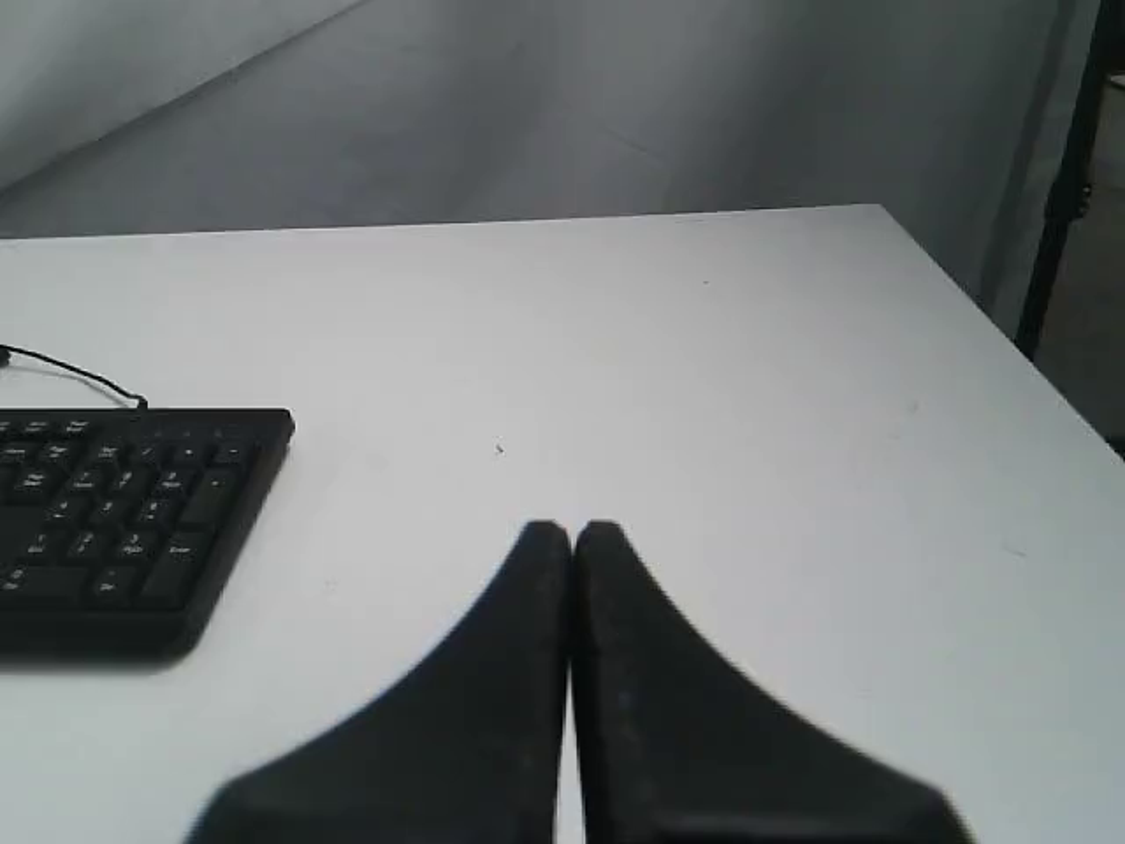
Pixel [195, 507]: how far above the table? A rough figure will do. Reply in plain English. It's 22 mm up.
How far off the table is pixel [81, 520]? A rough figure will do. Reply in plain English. It's 22 mm up.
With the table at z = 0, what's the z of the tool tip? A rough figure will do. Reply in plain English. I'd estimate 166 mm.
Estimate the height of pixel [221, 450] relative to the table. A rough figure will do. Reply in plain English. Its height is 22 mm.
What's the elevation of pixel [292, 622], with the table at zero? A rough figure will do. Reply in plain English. Its height is 0 mm.
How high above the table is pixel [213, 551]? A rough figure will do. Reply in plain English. Its height is 17 mm.
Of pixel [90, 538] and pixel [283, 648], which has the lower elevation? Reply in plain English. Pixel [283, 648] is lower.
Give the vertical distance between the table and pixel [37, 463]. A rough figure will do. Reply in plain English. Its height is 22 mm.
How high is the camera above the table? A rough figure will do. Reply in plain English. The camera is at 259 mm.
